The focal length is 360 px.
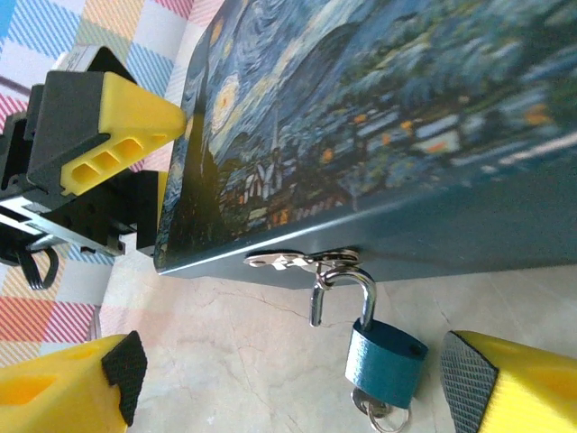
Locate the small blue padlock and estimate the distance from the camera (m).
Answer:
(388,362), 0.116 m

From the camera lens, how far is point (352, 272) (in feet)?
0.337

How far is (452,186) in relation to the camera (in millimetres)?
53

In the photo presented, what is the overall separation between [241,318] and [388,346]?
134mm

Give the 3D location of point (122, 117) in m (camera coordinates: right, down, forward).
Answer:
(-0.071, -0.044, 0.154)

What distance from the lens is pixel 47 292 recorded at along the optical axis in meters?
0.678

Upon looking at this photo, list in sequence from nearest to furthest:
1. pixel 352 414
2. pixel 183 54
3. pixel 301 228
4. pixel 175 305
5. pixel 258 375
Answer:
1. pixel 301 228
2. pixel 352 414
3. pixel 258 375
4. pixel 175 305
5. pixel 183 54

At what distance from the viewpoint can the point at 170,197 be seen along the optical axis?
0.163 metres

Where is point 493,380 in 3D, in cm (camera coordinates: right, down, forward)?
(4.2, 3.2, 7.0)

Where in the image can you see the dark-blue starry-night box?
[378,108]

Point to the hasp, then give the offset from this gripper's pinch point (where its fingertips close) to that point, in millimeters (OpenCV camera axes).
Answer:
[297, 262], offset (2, -22, 6)

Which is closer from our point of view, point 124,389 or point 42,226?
point 124,389

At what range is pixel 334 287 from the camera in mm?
169

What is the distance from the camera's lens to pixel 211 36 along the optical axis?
171mm

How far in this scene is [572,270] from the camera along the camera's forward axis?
3.78 inches

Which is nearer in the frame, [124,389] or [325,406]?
[124,389]

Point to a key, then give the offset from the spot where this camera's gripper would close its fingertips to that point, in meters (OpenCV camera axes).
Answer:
(378, 413), offset (0.034, 0.038, 0.039)

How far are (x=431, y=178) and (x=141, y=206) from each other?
0.761 ft

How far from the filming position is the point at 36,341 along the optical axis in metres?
0.684

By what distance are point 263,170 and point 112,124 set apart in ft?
0.297

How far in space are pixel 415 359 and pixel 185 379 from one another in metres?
0.224
